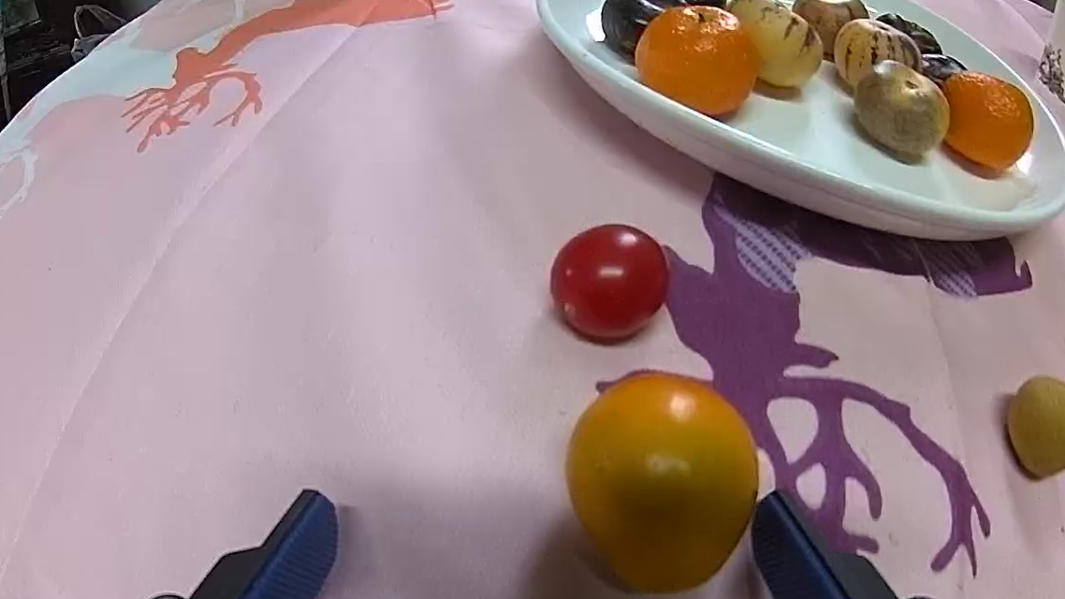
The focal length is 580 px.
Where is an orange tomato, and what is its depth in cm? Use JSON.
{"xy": [663, 483], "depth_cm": 9.5}
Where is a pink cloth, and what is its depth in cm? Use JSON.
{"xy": [263, 304], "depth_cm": 15.3}
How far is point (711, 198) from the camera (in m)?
0.177
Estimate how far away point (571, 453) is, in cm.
10.6
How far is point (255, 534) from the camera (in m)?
0.116
